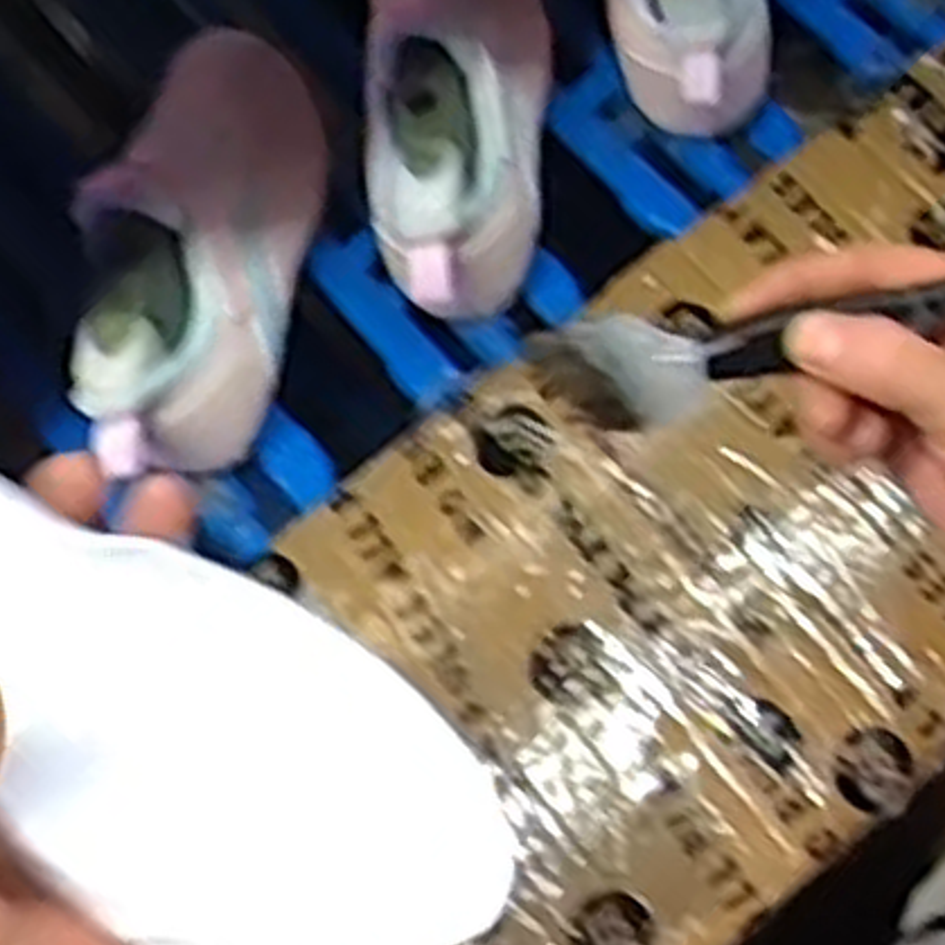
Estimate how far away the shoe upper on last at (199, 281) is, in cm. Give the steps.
Opposite edges: (234, 28), (119, 482)
Physical size ≈ 20.6 cm
Size in the image = sqrt((234 - 119)^2 + (482 - 28)^2) = 468 px
Focal length ≈ 1530 px
Distance = focal length * physical size / size in the image = 1530 * 20.6 / 468 = 67.3 cm
